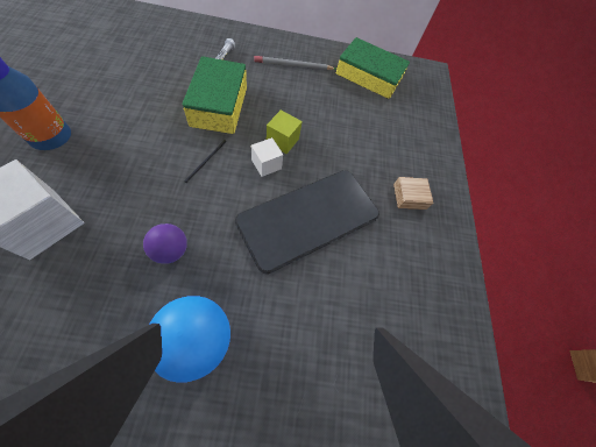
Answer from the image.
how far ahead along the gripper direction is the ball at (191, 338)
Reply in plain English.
Along the tool axis, the ball at (191, 338) sits beyond the tool tip by 90 mm.

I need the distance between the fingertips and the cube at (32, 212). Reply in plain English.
The gap between the jaw tips and the cube at (32, 212) is about 266 mm.

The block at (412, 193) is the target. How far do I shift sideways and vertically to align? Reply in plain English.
Before approaching the block at (412, 193), the arm must first move 153 mm right and 49 mm up.

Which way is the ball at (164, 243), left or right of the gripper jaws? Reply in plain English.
Relative to the gripper, the ball at (164, 243) is on the left.

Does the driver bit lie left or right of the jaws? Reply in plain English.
To line up with the driver bit, the gripper must shift left.

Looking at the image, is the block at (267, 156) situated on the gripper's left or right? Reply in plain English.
Measured against the claw, the block at (267, 156) lies left.

